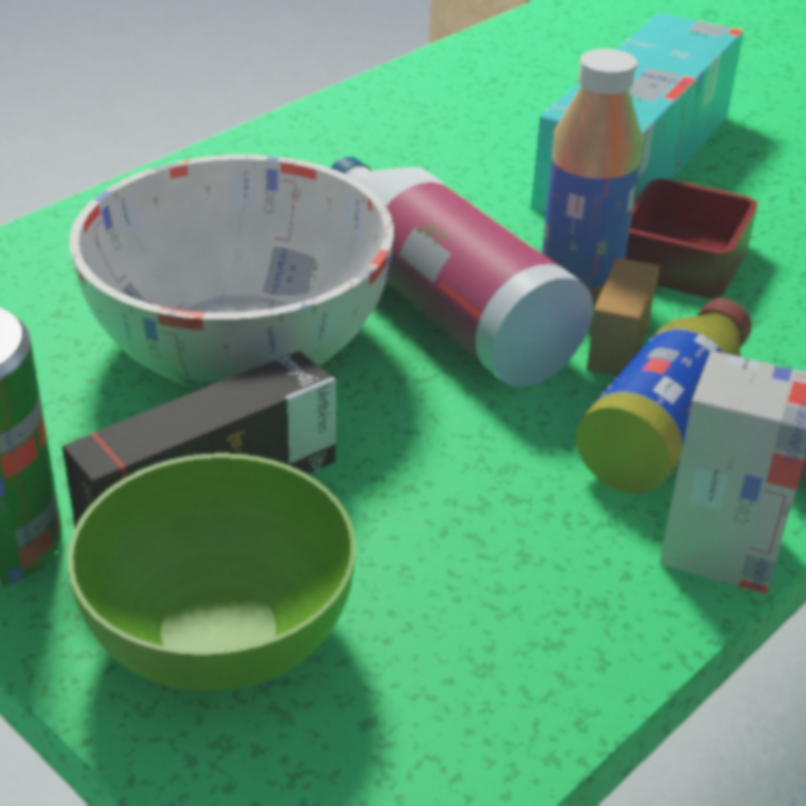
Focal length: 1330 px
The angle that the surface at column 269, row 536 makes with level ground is 48 deg.
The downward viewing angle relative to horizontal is 37 deg.
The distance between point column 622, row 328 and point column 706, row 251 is 10.5 centimeters.
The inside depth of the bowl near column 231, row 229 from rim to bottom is 7.4 centimeters.
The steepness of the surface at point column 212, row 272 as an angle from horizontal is 46 deg.
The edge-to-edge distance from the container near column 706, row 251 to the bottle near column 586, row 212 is 0.5 centimeters.
